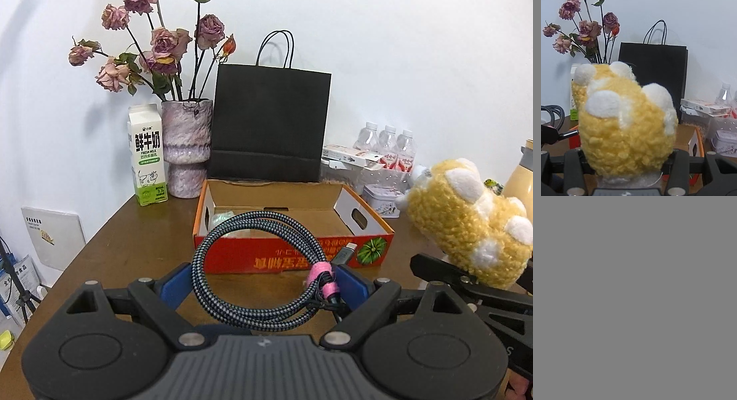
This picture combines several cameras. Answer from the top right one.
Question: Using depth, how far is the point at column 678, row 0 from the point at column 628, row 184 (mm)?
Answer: ~710mm

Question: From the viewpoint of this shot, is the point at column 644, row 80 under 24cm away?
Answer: No

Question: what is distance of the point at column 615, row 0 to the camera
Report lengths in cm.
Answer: Close to 70.8cm.

